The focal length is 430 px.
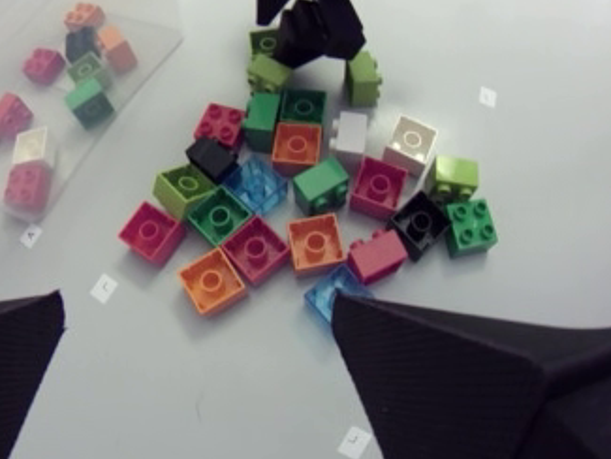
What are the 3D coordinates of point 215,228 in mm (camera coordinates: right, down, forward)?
(-58, 0, 273)

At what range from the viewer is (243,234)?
0.270 metres

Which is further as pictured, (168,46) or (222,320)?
(168,46)

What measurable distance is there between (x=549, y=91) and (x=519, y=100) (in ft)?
0.141

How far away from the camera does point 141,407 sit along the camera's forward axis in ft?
0.805

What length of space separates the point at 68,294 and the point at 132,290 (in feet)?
0.168

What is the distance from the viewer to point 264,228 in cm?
27.3

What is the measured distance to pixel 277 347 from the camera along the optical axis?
26.2 centimetres

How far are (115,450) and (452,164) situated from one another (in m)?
0.289

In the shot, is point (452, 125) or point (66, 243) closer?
point (66, 243)

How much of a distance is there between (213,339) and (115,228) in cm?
11.1

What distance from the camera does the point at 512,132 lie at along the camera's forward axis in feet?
1.050

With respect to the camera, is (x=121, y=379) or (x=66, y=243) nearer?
(x=121, y=379)

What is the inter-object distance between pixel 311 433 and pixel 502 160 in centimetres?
24.0

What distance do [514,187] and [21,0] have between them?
351mm

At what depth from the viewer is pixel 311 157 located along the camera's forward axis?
29.4cm

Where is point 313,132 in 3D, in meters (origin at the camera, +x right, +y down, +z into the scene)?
(0.007, -0.067, 0.296)

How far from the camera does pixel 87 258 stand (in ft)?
0.922

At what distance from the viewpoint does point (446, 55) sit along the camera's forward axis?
349 millimetres

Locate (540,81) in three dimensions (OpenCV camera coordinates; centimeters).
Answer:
(22.9, -12.7, 34.1)

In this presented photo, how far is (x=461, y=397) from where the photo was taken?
0.067m
